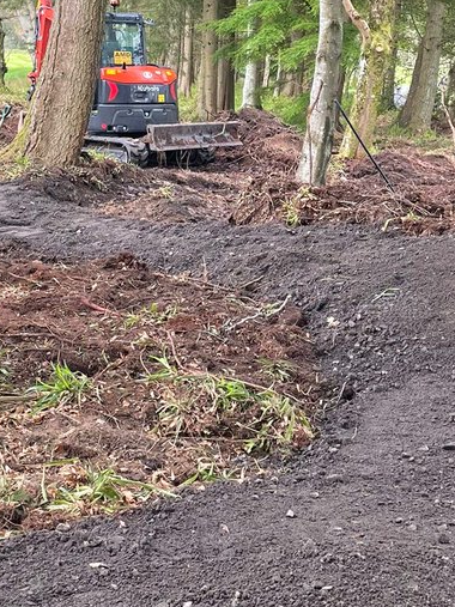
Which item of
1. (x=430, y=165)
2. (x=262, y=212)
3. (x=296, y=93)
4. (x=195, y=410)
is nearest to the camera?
(x=195, y=410)

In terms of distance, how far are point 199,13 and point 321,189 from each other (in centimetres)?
1143

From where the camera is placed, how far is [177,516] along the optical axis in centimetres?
267

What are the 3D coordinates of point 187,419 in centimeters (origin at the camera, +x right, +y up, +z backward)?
(-17, -47, -334)

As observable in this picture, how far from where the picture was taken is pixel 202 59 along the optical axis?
556 inches

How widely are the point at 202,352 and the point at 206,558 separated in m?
1.64

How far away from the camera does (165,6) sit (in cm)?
1669

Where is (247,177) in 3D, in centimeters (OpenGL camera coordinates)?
(24, 155, -888)

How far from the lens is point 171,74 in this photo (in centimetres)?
1048

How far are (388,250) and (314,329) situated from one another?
978mm

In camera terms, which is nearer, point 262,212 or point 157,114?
point 262,212

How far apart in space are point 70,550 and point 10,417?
3.27ft

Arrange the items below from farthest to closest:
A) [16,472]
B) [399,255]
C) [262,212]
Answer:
[262,212]
[399,255]
[16,472]

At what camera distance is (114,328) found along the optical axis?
4194mm

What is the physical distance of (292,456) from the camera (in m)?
3.28

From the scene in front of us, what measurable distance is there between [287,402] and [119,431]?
2.71ft

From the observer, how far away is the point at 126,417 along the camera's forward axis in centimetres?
337

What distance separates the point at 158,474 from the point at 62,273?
2.46 meters

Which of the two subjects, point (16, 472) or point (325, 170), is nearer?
point (16, 472)

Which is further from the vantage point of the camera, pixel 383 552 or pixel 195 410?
pixel 195 410

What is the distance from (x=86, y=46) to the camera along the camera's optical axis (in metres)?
7.89

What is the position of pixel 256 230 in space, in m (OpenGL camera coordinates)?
(0.23, 0.60, -5.86)

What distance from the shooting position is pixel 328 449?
336cm
